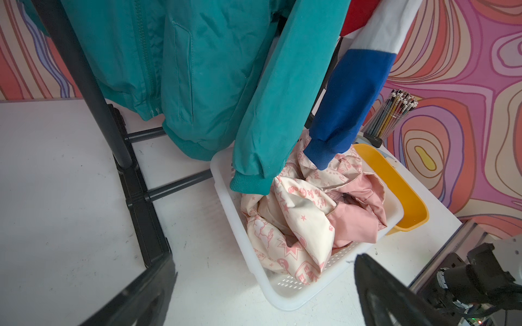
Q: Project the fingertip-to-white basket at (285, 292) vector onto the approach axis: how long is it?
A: About 7.8 centimetres.
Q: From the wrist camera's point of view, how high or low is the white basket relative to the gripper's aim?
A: About 16.5 centimetres down.
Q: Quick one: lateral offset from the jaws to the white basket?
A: About 3.1 centimetres to the right, I think.
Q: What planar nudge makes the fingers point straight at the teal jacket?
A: Jog 9.8 centimetres to the left and 9.4 centimetres up.
